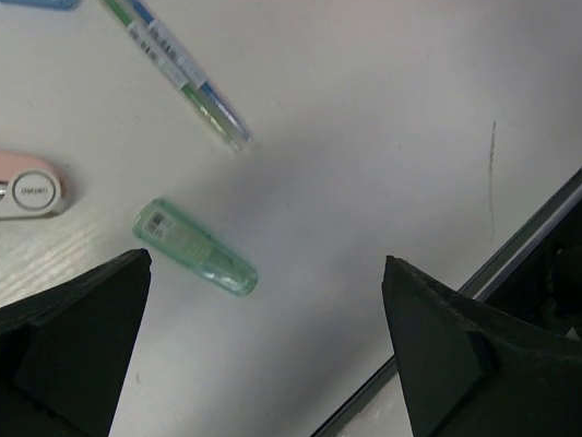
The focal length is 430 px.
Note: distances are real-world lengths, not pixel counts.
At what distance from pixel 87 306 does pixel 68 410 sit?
0.92 inches

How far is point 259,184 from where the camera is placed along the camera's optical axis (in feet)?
0.942

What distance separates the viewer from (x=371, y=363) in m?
0.311

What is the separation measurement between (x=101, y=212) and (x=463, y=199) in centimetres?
26.6

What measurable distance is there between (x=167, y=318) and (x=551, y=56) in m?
0.386

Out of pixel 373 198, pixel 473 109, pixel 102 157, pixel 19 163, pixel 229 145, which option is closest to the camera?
pixel 19 163

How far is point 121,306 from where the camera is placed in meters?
0.125

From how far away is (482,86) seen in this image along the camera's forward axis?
1.156ft

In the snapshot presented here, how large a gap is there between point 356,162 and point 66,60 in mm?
199

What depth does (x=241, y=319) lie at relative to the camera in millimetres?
280

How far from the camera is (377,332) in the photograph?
31.3 centimetres

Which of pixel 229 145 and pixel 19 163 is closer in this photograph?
pixel 19 163

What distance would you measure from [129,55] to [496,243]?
0.307m

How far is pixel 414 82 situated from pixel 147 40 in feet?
0.643

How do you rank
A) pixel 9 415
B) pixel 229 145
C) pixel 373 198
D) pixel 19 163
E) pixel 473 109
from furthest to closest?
pixel 473 109 > pixel 373 198 > pixel 229 145 > pixel 19 163 > pixel 9 415

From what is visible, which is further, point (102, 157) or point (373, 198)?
point (373, 198)

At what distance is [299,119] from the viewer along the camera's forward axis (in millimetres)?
298

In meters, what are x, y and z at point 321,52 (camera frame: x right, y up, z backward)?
(0.022, 0.118, -0.305)

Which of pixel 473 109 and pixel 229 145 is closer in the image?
pixel 229 145

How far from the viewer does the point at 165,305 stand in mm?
265

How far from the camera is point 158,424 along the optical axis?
26.1 cm

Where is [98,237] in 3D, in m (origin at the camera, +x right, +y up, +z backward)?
(-0.115, -0.011, -0.253)

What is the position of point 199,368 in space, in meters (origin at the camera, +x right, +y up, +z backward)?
(-0.058, -0.095, -0.270)
